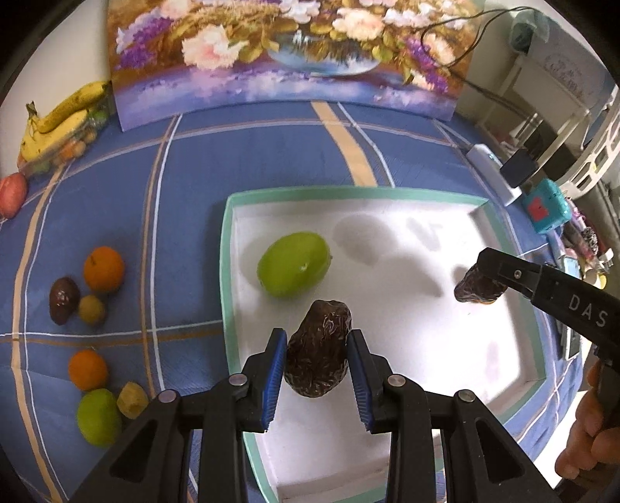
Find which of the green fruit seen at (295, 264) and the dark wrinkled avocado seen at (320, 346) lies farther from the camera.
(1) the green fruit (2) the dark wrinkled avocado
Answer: (1) the green fruit
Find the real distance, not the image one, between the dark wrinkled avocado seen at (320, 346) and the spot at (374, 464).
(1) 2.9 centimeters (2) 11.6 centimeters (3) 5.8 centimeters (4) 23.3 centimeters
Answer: (2) 11.6 centimeters
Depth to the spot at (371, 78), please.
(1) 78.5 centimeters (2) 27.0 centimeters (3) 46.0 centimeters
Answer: (2) 27.0 centimeters
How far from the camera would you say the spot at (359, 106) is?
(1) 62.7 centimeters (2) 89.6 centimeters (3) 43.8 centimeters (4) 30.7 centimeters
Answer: (4) 30.7 centimeters
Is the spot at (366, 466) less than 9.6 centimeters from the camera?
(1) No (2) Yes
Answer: (1) No
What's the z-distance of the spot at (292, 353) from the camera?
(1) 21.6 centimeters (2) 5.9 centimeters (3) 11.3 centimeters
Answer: (3) 11.3 centimeters
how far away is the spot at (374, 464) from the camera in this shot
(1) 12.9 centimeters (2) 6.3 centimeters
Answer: (1) 12.9 centimeters
